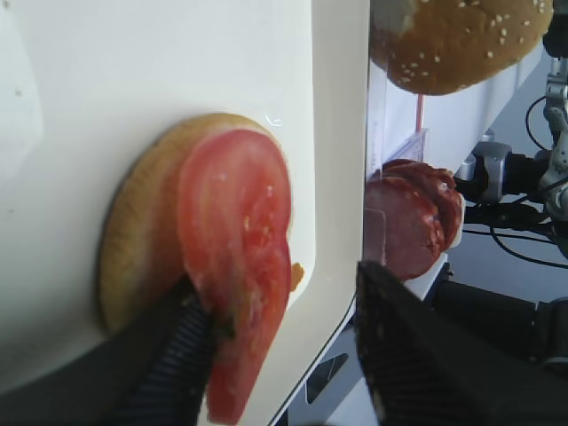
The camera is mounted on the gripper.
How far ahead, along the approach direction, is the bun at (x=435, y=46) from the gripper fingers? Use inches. Roughly 3.8 inches ahead of the tips.
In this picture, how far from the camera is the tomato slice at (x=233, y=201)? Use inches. Around 4.5 inches.
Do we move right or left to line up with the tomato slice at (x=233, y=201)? My answer: left.
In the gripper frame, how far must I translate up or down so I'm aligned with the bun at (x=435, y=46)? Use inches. Move the gripper 2.3 inches up.
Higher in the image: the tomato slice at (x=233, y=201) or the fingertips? The tomato slice at (x=233, y=201) is higher in the image.
